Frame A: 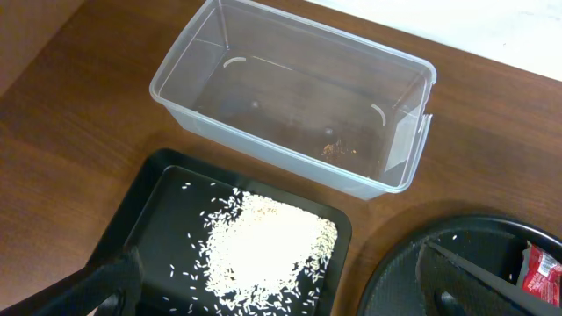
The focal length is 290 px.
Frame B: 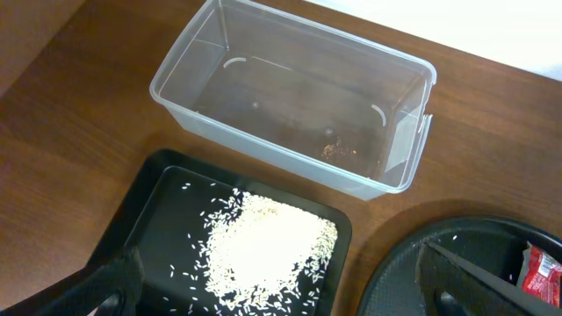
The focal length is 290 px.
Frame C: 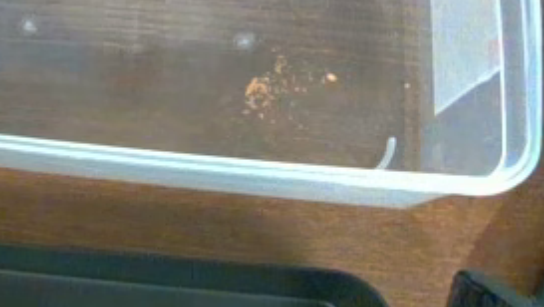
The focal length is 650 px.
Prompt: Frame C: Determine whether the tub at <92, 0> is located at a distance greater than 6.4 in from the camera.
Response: yep

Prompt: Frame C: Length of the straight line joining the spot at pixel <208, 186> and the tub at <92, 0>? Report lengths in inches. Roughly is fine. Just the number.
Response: 5

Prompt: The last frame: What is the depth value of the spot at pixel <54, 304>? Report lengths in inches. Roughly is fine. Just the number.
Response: 12

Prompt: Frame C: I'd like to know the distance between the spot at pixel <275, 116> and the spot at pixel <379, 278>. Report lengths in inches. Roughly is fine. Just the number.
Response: 4

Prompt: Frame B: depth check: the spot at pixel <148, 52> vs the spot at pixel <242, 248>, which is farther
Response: spot at pixel <148, 52>

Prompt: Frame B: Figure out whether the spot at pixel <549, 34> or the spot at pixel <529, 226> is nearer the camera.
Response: spot at pixel <529, 226>

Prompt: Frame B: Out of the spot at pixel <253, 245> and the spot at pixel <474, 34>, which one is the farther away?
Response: spot at pixel <474, 34>

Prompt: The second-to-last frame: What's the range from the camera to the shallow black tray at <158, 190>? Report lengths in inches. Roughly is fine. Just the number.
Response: 15

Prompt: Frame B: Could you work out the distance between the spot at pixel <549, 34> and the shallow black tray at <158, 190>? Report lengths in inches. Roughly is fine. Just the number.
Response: 24

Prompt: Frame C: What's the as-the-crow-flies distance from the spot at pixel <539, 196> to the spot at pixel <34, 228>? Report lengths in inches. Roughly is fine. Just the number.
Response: 9

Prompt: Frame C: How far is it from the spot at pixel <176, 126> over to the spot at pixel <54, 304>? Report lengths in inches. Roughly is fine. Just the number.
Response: 4

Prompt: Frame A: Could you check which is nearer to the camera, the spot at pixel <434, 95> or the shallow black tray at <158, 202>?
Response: shallow black tray at <158, 202>

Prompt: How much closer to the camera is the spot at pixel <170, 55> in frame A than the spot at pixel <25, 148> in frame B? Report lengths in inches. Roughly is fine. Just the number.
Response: 2

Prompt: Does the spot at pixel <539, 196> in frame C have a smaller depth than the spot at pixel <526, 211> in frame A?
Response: yep

